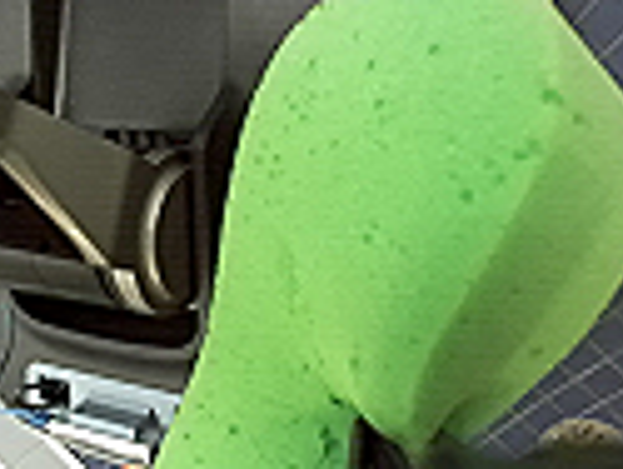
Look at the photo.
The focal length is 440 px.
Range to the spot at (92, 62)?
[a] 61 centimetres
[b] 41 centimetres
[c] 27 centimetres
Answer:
[b] 41 centimetres
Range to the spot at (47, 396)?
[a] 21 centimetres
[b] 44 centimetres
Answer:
[b] 44 centimetres
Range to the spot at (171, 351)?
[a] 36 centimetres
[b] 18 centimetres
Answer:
[a] 36 centimetres
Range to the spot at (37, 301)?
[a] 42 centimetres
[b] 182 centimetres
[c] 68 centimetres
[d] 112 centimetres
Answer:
[a] 42 centimetres
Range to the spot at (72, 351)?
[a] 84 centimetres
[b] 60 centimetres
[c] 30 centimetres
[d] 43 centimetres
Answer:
[d] 43 centimetres
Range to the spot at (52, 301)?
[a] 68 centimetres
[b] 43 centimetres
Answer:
[b] 43 centimetres
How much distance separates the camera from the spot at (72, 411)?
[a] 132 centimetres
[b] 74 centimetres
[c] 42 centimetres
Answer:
[c] 42 centimetres
